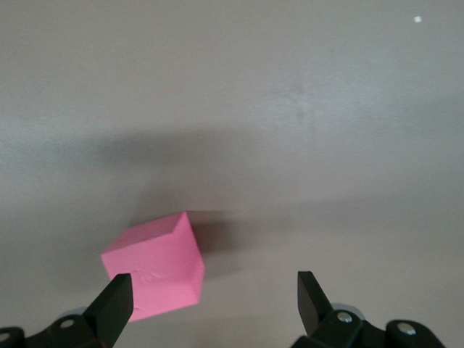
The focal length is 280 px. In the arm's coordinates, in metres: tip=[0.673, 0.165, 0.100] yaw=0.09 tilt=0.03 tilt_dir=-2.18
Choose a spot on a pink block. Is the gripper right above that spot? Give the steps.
Pink block: at (156, 250)
Going straight down, the gripper lands at: (223, 223)
Error right in the image ≈ -0.046 m
Error up in the image ≈ -0.001 m
Image right, in the arm's axes = (cos(yaw), sin(yaw)) = (cos(0.09), sin(0.09)) = (0.996, 0.090)
Image up, in the arm's axes = (-sin(yaw), cos(yaw)) = (-0.090, 0.996)
Move = error right × image right + error up × image up = -0.046 × (0.996, 0.090) + (-0.001) × (-0.090, 0.996) = (-0.046, -0.005) m
Goal = tip + move = (0.673, 0.165) + (-0.046, -0.005) = (0.627, 0.160) m
Length of the move = √((-0.046)² + (-0.005)²) = 0.046 m
Lined up (within 0.02 m)? 0.046 ≥ 0.02, so no
